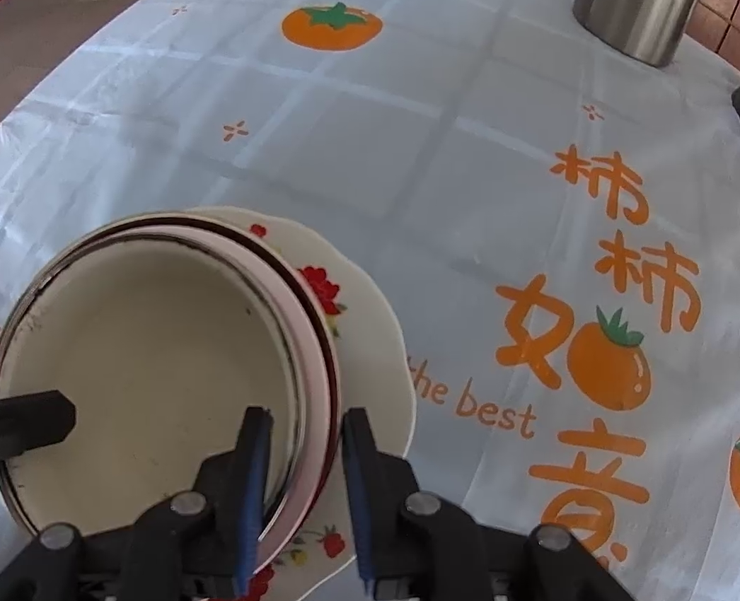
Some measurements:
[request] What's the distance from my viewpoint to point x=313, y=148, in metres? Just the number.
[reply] 0.264
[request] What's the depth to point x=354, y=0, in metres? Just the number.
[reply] 0.359
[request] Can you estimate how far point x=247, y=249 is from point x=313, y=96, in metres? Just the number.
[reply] 0.210
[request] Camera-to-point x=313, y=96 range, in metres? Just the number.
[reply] 0.287
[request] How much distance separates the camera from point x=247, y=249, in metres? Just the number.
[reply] 0.124
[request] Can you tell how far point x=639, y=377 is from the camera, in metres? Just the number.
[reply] 0.207
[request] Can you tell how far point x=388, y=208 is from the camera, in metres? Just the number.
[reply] 0.245
